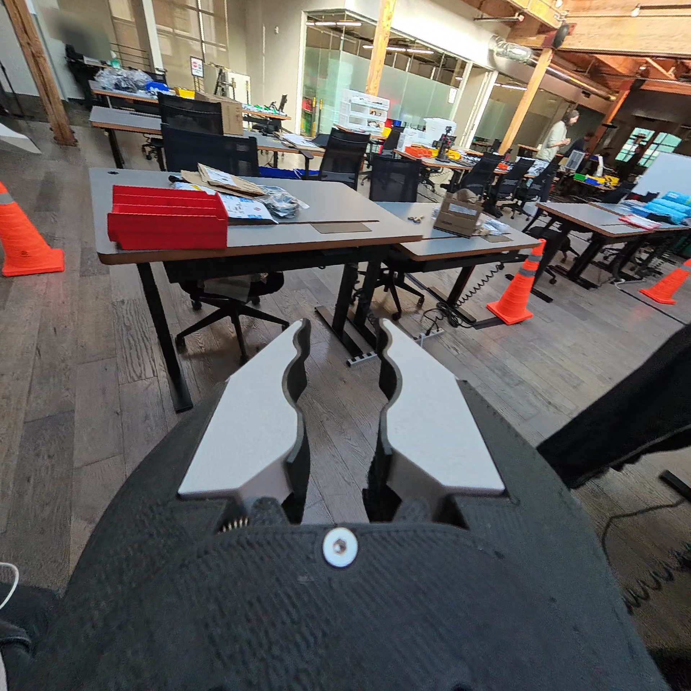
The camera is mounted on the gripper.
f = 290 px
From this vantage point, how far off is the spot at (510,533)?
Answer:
2.2 in.
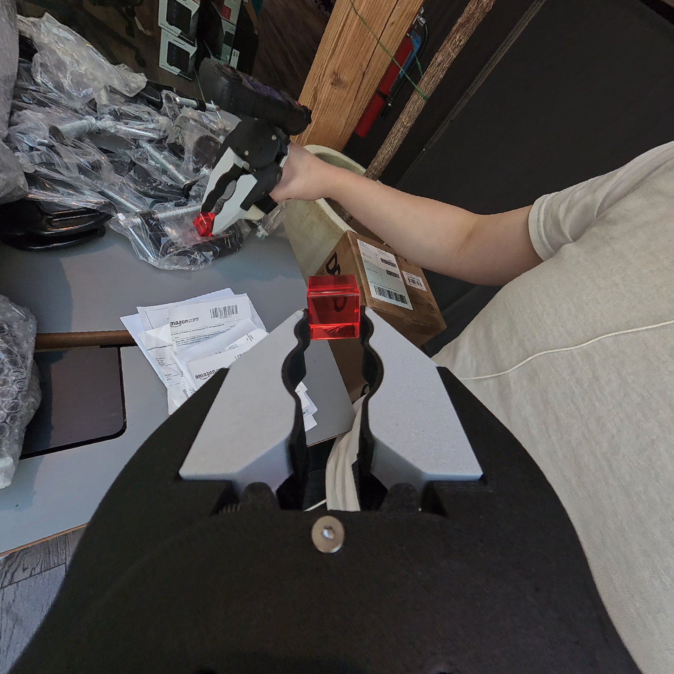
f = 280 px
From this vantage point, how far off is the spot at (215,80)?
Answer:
10.6 in.
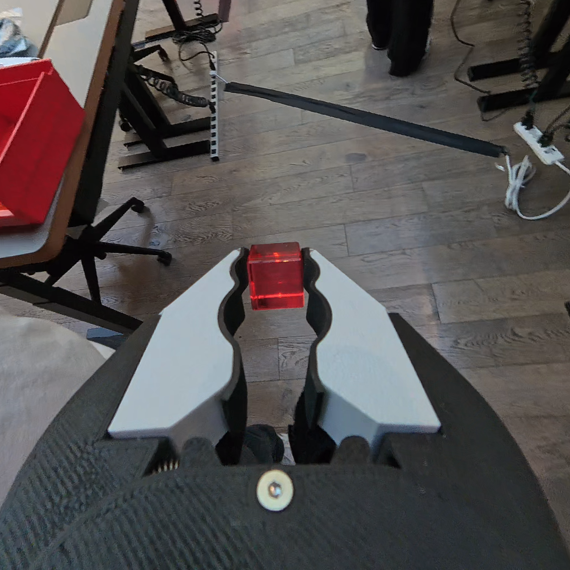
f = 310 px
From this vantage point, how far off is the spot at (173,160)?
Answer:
68.5 in.
